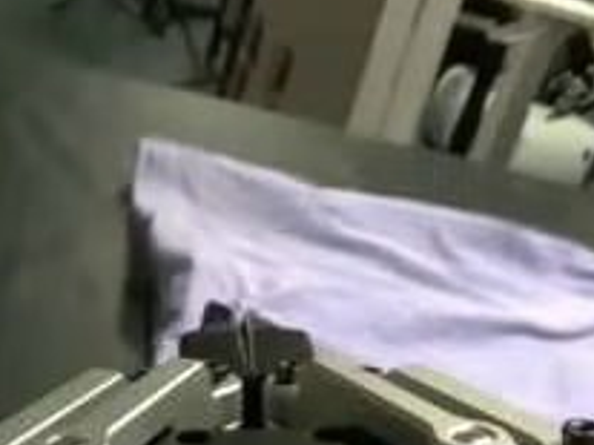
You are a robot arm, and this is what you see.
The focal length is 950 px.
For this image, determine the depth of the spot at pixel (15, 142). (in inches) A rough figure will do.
19 inches.
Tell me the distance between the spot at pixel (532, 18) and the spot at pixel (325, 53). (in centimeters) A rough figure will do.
34 centimeters.
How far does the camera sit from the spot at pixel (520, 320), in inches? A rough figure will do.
18 inches.
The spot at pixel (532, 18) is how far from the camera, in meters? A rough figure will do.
1.55 meters.
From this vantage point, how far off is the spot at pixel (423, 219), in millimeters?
517 millimeters.
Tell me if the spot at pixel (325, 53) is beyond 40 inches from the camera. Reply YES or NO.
YES.
